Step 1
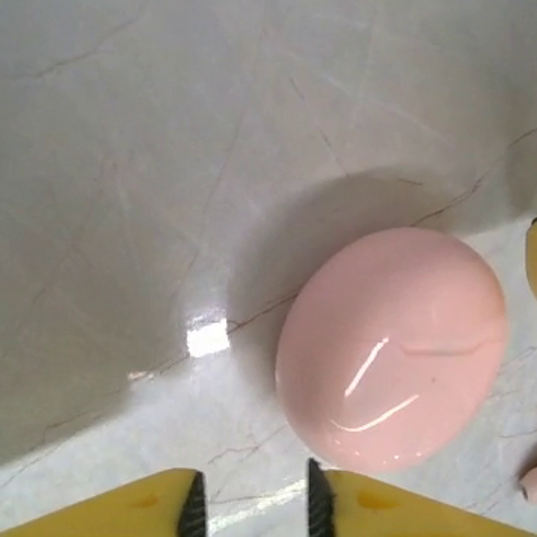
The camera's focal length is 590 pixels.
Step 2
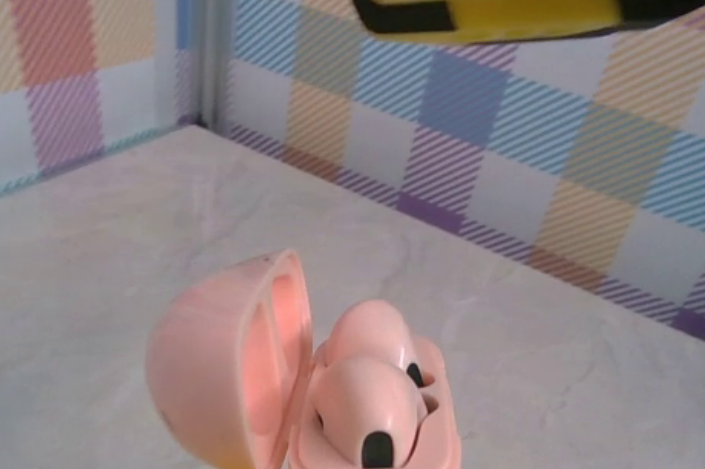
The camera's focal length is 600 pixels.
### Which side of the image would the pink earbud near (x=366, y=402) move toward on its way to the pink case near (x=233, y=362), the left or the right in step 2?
left

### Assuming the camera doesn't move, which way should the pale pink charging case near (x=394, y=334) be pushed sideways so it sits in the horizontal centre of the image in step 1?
left

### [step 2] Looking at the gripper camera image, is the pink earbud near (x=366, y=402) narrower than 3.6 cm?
Yes

